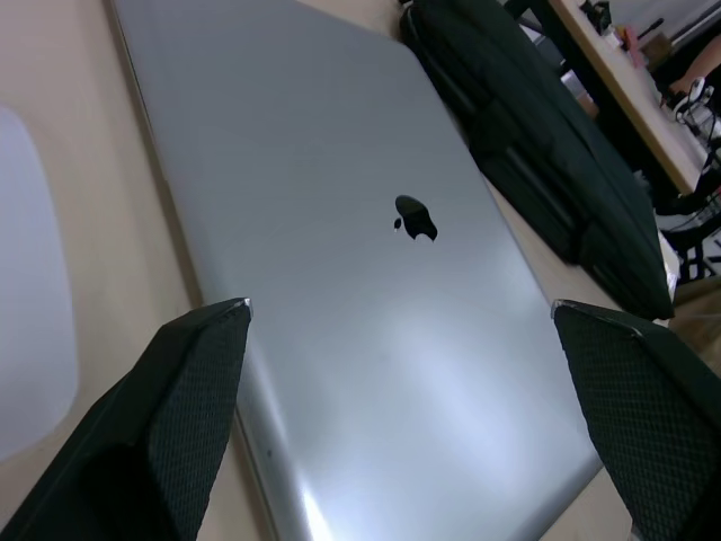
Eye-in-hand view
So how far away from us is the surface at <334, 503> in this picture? 0.134 m.
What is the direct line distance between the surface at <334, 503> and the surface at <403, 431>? 0.037 m.
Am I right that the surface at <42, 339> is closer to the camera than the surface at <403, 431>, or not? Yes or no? Yes.
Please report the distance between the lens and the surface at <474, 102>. 0.371 m.
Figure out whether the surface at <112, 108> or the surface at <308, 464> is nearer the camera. The surface at <308, 464>.
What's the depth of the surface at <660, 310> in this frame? 0.431 m.
